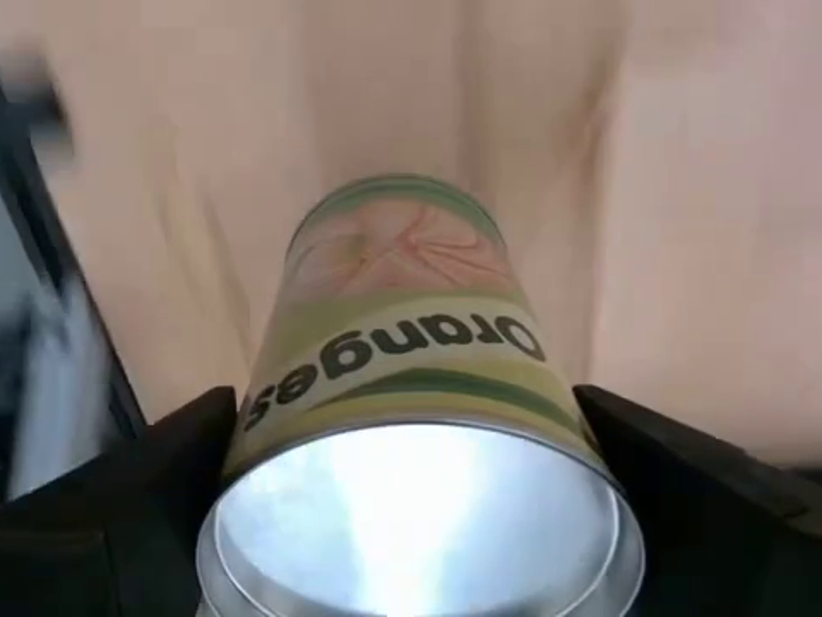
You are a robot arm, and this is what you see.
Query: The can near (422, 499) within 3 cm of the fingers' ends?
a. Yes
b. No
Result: a. Yes
